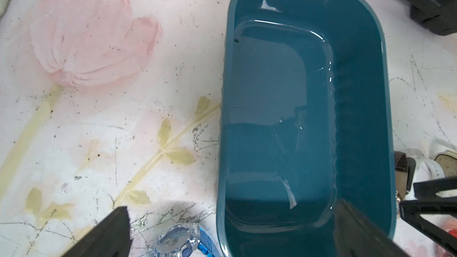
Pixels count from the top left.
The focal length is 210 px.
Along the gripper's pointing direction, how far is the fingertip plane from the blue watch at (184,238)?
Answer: 0.048 metres
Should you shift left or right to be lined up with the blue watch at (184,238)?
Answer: left
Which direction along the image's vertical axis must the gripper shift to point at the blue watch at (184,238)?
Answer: down
